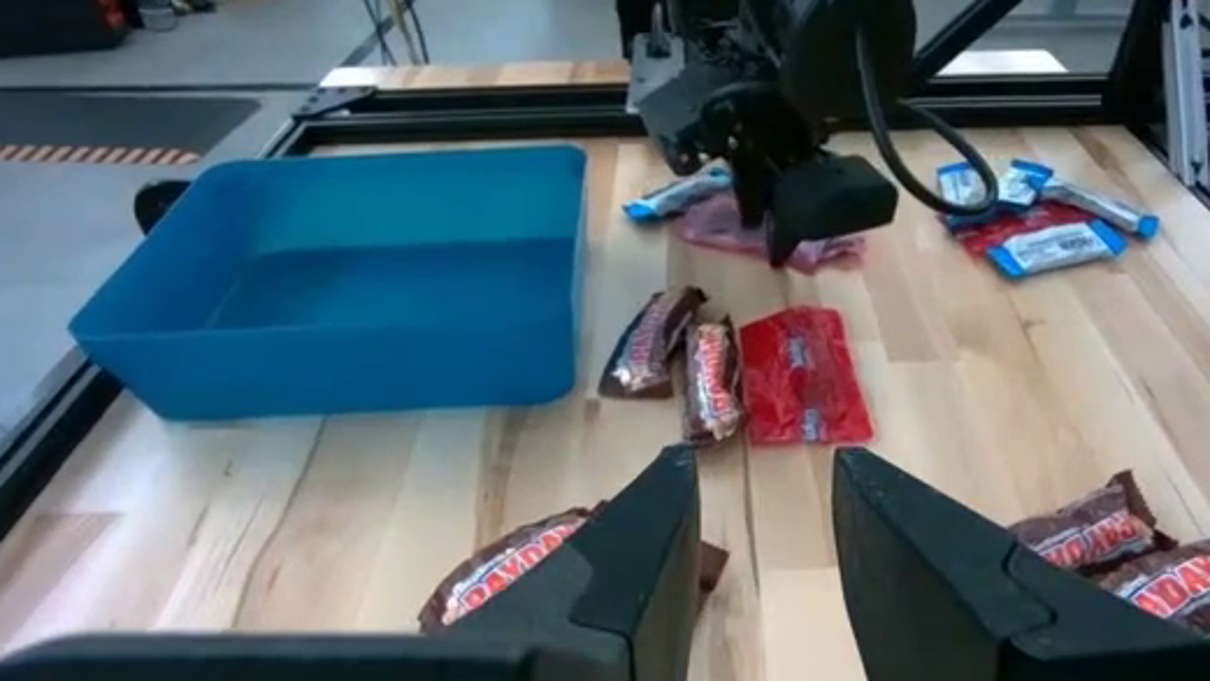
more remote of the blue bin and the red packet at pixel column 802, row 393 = blue bin
